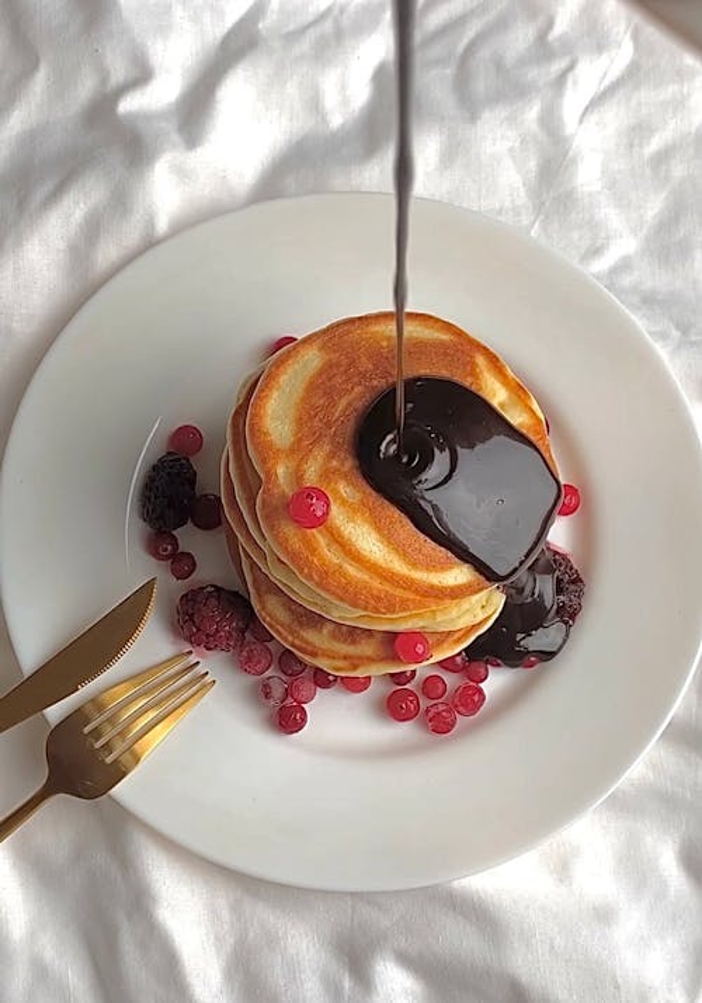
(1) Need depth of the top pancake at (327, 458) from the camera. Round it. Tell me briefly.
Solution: Somewhere near 0.66 m.
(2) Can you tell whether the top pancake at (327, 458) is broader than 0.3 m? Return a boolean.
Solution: False
